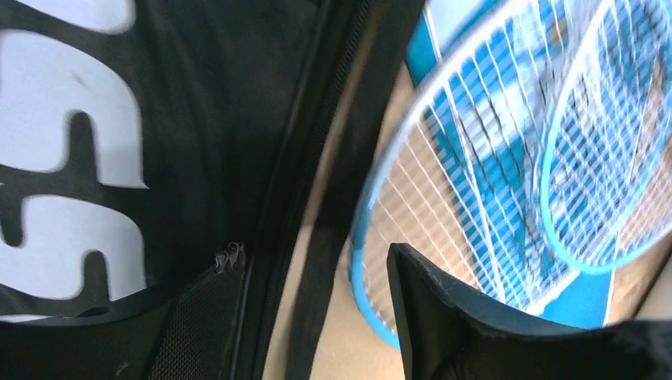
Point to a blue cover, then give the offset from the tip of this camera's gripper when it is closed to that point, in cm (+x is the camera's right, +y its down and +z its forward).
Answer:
[587, 304], offset (20.8, 6.5, 12.5)

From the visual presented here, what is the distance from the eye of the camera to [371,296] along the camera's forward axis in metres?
0.194

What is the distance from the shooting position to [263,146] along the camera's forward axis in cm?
13.2

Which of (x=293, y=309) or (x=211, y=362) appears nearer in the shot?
(x=211, y=362)

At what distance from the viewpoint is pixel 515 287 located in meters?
0.232

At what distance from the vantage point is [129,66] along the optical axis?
0.104m

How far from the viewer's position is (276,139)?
0.439 ft

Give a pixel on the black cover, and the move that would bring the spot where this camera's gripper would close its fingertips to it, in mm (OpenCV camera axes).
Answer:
(198,119), offset (-42, -51, -30)

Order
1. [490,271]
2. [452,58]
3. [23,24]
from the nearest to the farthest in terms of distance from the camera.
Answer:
[23,24] < [452,58] < [490,271]

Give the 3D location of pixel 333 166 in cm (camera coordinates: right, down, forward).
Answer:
(-0.3, -1.2, 15.0)

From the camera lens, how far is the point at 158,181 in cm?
11.8

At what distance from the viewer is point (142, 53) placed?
0.104m

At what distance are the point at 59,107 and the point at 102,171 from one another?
0.022 m

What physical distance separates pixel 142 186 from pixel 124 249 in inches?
0.95

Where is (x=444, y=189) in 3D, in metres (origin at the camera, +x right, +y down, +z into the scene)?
(0.056, -0.002, 0.184)

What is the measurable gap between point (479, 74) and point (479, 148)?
3.8 cm

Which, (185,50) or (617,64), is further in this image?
(617,64)

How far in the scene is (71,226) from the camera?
0.109 metres

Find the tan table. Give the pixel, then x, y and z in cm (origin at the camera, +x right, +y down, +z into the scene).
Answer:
(348, 357), at (0.4, 9.9, 20.6)

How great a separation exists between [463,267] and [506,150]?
7.9 cm
